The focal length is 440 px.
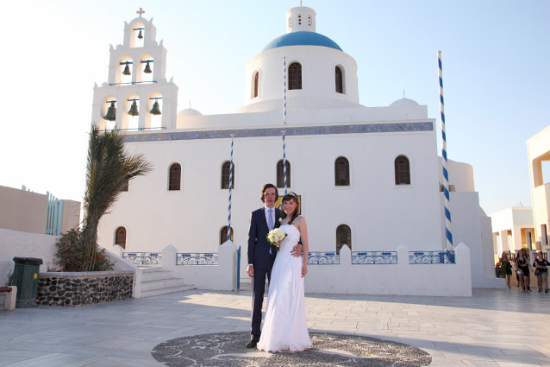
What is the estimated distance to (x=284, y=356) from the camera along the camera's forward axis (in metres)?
4.32

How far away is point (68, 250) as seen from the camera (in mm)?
9359

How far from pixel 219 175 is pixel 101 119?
5479mm

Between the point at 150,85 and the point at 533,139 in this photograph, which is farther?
the point at 533,139

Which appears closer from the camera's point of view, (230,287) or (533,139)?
(230,287)

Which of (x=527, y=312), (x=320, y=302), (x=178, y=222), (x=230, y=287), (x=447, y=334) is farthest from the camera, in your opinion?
(x=178, y=222)

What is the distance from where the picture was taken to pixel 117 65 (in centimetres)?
1806

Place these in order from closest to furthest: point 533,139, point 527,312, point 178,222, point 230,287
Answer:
point 527,312 < point 230,287 < point 178,222 < point 533,139

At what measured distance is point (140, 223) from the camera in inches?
683

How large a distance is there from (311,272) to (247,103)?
10.1 metres

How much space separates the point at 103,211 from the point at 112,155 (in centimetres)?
129

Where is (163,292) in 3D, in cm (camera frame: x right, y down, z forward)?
(-286, 278, 1134)

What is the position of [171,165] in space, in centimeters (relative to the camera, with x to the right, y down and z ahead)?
(-414, -73, 1781)

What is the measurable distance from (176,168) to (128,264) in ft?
25.6

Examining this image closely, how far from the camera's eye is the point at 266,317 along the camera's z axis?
4676 millimetres

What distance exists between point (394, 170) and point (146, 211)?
31.5 feet

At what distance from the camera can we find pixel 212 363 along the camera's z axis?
398 cm

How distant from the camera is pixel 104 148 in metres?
9.94

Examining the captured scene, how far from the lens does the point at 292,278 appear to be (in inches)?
185

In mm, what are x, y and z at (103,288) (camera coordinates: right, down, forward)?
(-3609, 2207, 9289)

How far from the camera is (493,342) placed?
5234mm

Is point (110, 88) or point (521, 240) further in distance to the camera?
point (521, 240)

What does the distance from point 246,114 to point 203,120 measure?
6.38 ft
